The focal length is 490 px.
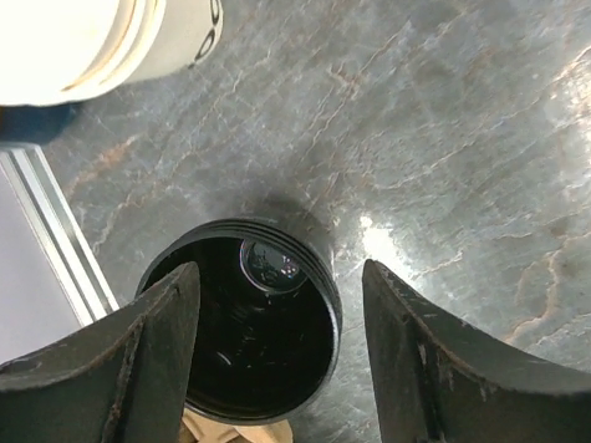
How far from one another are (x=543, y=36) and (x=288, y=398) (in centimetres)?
22.2

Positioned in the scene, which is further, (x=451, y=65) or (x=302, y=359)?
(x=451, y=65)

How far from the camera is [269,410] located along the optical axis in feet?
0.704

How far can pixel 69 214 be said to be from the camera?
1.091 feet

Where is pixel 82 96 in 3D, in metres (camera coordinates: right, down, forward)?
(-0.080, -0.047, 0.179)

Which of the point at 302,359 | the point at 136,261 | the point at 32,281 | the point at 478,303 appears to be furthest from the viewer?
the point at 32,281

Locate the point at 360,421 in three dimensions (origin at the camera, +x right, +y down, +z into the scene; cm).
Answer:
(4.4, 13.5, 33.3)

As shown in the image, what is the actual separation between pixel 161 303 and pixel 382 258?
211mm

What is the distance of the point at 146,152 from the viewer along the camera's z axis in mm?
308

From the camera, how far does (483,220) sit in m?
0.284

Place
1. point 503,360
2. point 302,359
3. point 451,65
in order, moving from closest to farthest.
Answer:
point 503,360, point 302,359, point 451,65

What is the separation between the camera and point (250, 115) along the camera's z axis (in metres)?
0.291

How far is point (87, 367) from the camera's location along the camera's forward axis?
2.82 inches

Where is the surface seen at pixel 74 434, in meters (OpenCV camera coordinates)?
(-0.028, 0.027, 0.061)

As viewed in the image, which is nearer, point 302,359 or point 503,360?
point 503,360

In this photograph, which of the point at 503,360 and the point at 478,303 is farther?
the point at 478,303

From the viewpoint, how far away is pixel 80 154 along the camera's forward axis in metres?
0.317

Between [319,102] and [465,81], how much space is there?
81mm

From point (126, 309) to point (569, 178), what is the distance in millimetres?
254

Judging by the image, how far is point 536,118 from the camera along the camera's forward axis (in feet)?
0.868

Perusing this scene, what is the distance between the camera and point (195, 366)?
226 millimetres

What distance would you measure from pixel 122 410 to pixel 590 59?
27.6cm

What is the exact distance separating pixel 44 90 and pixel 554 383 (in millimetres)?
163
